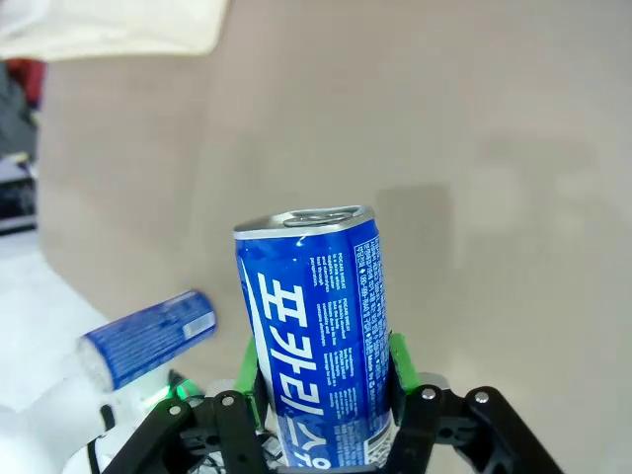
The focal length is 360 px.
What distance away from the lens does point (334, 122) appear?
9.95 inches

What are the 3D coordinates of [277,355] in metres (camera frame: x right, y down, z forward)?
(-0.012, 0.035, 0.109)

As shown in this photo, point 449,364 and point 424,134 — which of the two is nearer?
point 424,134

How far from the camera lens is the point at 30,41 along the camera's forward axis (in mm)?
242

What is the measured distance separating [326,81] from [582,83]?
0.590ft

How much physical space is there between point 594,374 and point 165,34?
1.451 ft

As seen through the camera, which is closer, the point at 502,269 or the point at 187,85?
the point at 502,269

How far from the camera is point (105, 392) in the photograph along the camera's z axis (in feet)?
0.777

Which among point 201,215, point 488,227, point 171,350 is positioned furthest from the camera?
point 201,215

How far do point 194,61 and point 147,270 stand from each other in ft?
0.738

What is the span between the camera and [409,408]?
100mm

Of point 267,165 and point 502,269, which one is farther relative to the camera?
point 267,165

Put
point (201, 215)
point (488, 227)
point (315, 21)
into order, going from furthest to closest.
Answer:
point (201, 215) > point (315, 21) > point (488, 227)

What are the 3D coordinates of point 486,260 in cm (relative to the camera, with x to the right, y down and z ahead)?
(11.3, 1.1, 22.5)

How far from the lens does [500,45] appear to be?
0.192 m

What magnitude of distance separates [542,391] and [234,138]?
1.039ft

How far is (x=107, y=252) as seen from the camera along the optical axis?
0.409 meters

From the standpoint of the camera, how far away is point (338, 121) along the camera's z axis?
9.91 inches

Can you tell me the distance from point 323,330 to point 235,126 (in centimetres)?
23.5

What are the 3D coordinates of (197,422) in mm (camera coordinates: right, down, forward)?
(-37, 55, 100)

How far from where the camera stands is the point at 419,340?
0.256 m

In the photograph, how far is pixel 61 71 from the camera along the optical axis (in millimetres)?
404

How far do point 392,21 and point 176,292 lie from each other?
1.050 feet
